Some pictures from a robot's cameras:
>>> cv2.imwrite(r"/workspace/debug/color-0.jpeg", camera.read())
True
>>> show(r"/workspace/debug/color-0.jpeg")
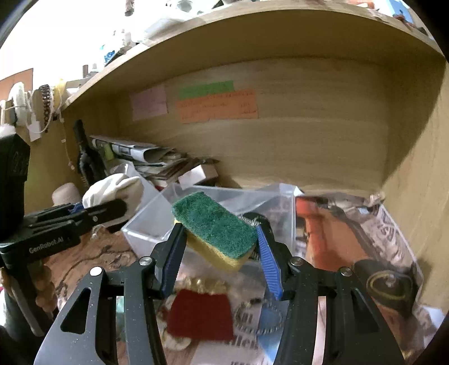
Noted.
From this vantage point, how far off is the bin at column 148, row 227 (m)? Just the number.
0.297

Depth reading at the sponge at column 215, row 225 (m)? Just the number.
0.117

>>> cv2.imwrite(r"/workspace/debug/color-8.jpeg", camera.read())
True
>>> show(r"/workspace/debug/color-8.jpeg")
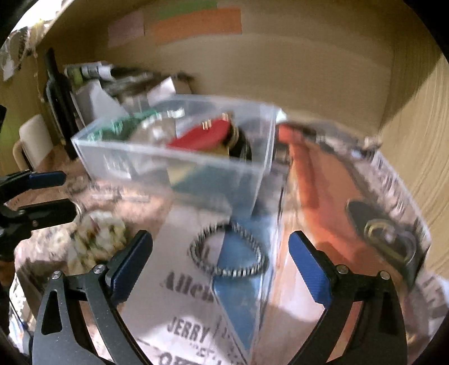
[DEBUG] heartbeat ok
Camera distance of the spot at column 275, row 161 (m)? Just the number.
0.249

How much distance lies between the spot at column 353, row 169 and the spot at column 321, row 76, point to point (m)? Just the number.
0.183

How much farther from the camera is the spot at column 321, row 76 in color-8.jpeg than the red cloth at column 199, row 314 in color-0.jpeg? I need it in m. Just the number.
0.074

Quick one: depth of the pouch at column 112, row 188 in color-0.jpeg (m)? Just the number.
0.149

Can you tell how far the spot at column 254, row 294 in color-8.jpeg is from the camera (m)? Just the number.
0.115

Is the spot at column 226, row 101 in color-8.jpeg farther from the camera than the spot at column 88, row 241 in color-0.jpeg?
No

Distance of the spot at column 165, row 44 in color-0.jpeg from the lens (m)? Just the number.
0.152

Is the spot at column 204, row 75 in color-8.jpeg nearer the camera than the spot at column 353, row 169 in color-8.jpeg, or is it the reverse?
spot at column 353, row 169 in color-8.jpeg

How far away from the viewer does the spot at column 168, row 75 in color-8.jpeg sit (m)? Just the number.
0.306

